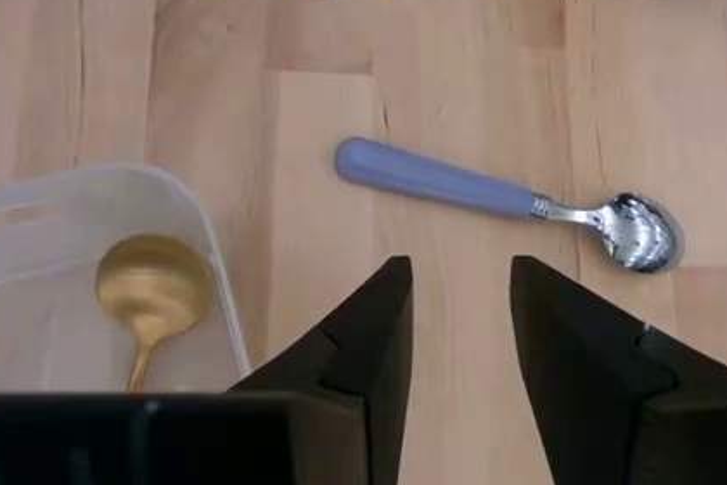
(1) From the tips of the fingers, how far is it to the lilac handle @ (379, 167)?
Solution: The gap is 0.128 metres.
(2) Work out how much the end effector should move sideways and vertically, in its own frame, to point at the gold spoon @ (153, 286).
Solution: Move 0.102 metres left and 0.048 metres down.
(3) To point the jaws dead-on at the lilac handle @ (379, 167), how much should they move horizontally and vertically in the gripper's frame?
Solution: Move 0.026 metres left and 0.021 metres down.
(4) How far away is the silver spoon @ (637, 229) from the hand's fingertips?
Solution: Looks like 0.169 metres.
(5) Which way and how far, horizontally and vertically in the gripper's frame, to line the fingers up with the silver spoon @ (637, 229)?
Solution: You'd move 0.089 metres right and 0.053 metres down.
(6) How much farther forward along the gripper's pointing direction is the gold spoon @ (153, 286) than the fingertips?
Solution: Close to 0.074 metres.
